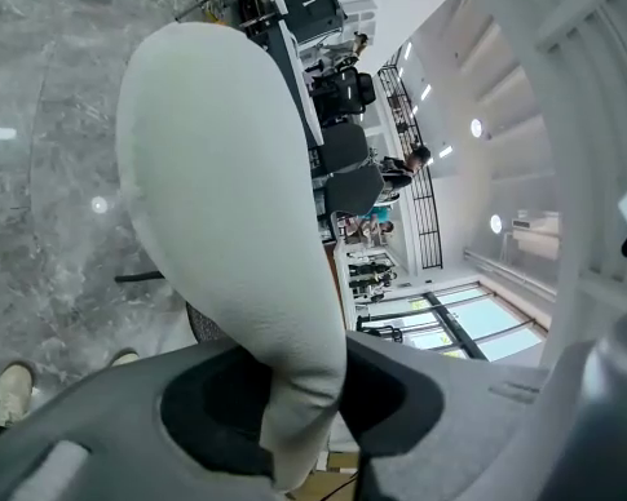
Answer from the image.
Which one is closer to the lens, the spot at pixel x=358, y=102 or the spot at pixel x=344, y=211, in this image?
a: the spot at pixel x=344, y=211
b: the spot at pixel x=358, y=102
a

Work out how far the spot at pixel x=323, y=178 is from the camera's viewpoint.
a: 1.69 m
b: 0.96 m
c: 0.54 m
d: 2.99 m
a

distance from camera to the spot at pixel x=357, y=103?
a: 3.13 m
b: 1.82 m
b

Give the depth of the spot at pixel x=329, y=140 relative to the camera.
a: 1.56 m
b: 2.88 m
a

Estimate how far the spot at pixel x=358, y=102 lies from the spot at pixel x=344, y=211 in the physical scene.
a: 0.92 m
b: 0.57 m
c: 1.50 m
c

The spot at pixel x=343, y=196 is less than 0.8 m from camera, true?
a: Yes
b: No
b

Estimate depth: the spot at pixel x=375, y=177.
a: 1.95 m
b: 1.34 m
c: 2.84 m
d: 4.15 m
b

